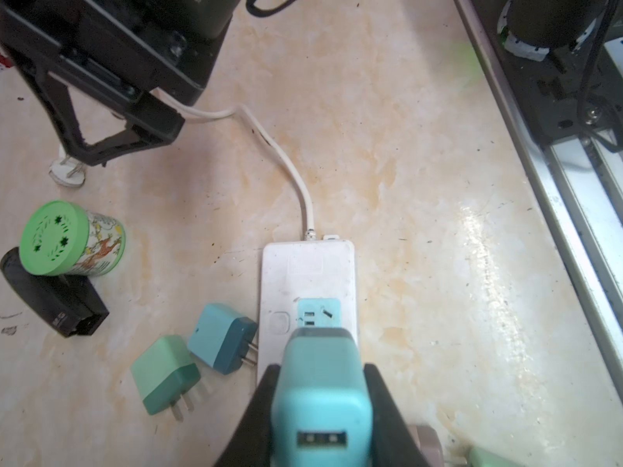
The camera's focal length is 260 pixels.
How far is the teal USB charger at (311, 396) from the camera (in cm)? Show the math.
Real size ≈ 2.5 cm
Endpoints: (273, 396), (369, 396)
Apparent size = 369 − 273 = 96 px
Depth = focal length × real size ÷ apparent size = 260 × 2.5 ÷ 96 = 6.8 cm
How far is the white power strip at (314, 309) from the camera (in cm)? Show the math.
Real size ≈ 7.8 cm
Endpoints: (259, 312), (356, 308)
Apparent size = √((356 − 259)² + (312 − 308)²) = 97 px
Depth = focal length × real size ÷ apparent size = 260 × 7.8 ÷ 97 = 20.9 cm
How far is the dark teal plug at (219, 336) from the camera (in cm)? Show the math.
Real size ≈ 4.9 cm
Endpoints: (196, 325), (247, 351)
Apparent size = √((247 − 196)² + (351 − 325)²) = 57 px
Depth = focal length × real size ÷ apparent size = 260 × 4.9 ÷ 57 = 22.4 cm
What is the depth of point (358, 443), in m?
0.067
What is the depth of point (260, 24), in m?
0.317
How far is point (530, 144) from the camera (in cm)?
22.3
